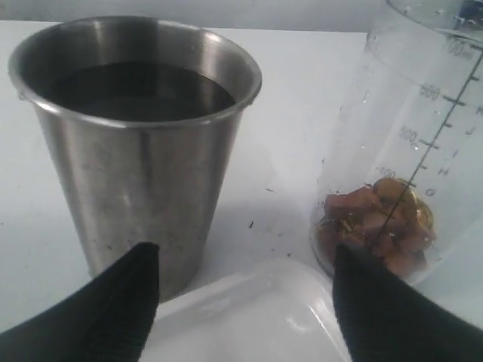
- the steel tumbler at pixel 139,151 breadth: 7.4 centimeters
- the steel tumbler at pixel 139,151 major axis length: 10.4 centimeters
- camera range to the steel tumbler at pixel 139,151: 11.9 centimeters
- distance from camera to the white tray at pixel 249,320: 19.4 centimeters
